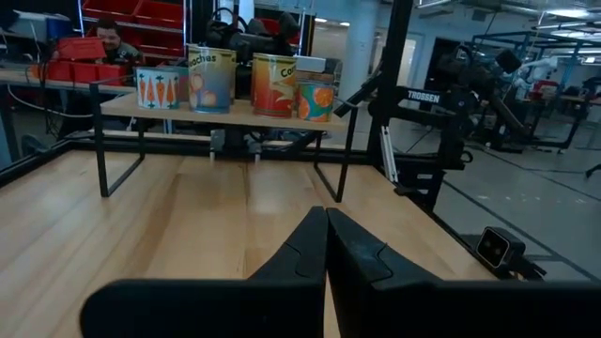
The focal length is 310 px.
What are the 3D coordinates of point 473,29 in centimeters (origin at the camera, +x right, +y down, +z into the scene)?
(287.7, -238.4, 505.8)

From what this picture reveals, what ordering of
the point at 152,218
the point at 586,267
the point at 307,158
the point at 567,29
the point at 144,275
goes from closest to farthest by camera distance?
1. the point at 144,275
2. the point at 152,218
3. the point at 307,158
4. the point at 586,267
5. the point at 567,29

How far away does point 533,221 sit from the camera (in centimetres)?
261.9

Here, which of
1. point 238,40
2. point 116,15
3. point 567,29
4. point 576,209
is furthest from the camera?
point 567,29

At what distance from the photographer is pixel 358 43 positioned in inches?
204.55

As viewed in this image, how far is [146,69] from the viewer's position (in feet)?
1.523

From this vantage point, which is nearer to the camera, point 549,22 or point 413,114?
point 413,114

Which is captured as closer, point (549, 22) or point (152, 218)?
point (152, 218)

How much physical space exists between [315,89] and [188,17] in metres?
4.028

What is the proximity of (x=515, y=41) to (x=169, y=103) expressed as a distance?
6.097 m

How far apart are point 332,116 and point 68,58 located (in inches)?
86.63

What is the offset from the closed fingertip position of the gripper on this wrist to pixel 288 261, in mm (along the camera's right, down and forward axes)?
(-13, 0, -43)

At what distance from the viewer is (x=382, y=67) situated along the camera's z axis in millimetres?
736

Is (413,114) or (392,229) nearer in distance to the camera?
(392,229)

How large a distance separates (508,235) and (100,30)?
272.0cm

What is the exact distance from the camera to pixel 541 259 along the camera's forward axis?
80.64 inches

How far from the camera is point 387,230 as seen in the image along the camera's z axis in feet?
1.644

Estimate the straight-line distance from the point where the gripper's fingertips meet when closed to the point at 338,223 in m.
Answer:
0.020

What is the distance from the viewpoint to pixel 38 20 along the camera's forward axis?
11.235ft

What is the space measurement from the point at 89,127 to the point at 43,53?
0.596 meters

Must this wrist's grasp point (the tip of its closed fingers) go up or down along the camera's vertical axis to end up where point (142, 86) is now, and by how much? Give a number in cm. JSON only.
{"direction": "up", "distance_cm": 15.1}

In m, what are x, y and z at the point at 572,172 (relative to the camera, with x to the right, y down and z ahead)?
(3.689, 0.010, 4.112)

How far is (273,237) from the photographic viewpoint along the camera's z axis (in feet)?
1.458

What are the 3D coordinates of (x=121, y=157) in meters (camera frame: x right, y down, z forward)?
(-0.397, -0.031, 0.663)

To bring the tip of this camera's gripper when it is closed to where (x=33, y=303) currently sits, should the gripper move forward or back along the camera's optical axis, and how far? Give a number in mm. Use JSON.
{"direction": "forward", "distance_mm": 174}

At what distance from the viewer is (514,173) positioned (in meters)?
3.868

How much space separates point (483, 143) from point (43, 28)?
252.10 inches
